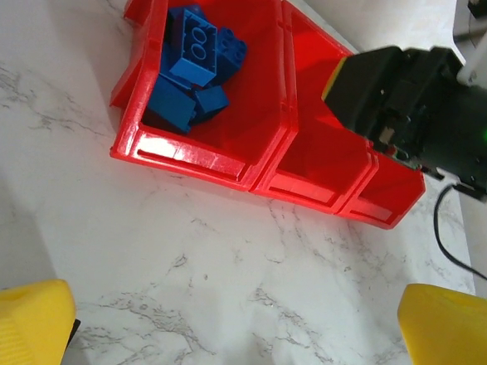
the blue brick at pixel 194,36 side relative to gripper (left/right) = Left.
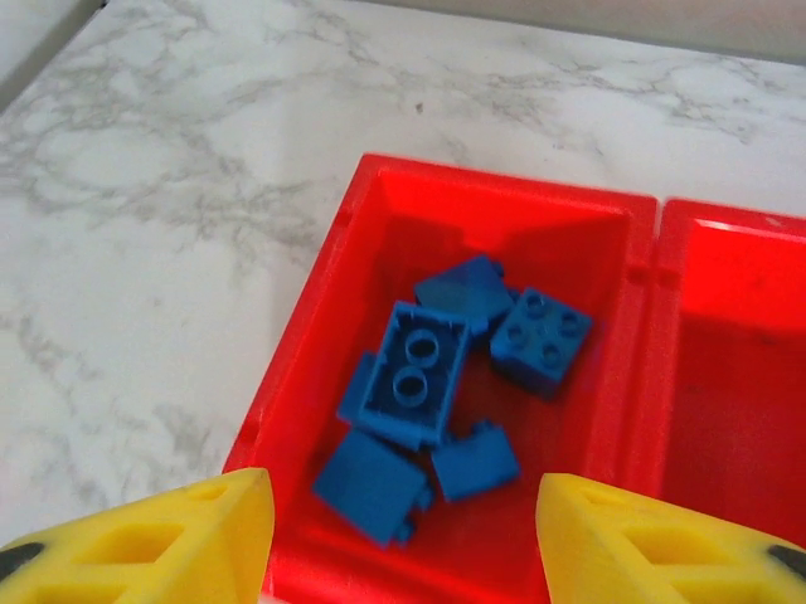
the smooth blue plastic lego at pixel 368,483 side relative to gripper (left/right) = Left.
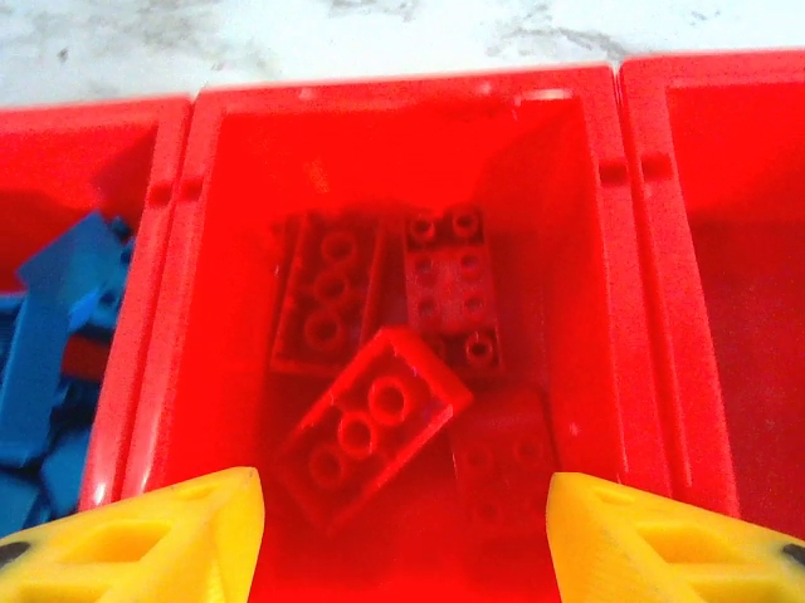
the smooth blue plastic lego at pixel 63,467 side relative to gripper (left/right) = Left.
